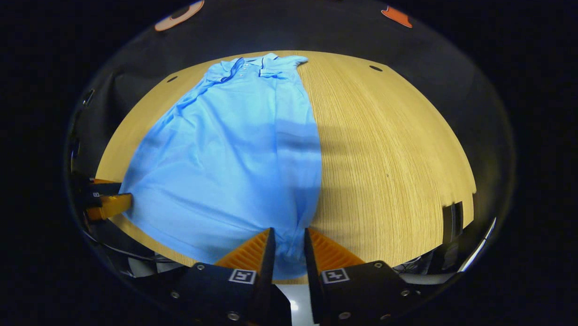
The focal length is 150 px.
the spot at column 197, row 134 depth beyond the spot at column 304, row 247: 2.7 inches.
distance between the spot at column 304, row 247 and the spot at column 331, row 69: 17.3 inches.
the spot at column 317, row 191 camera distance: 5.9 inches.
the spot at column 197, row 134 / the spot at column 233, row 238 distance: 6.5 inches.
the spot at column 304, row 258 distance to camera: 4.4 inches.
